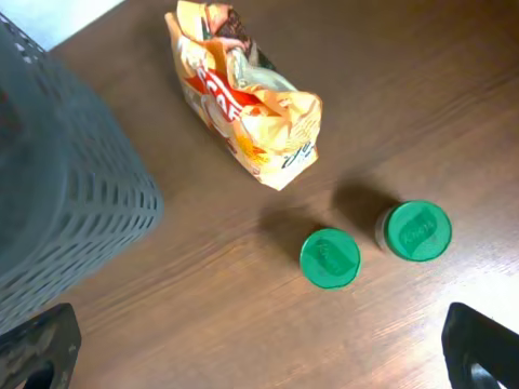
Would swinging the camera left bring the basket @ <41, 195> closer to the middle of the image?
Yes.

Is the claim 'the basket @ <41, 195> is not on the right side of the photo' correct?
Yes.

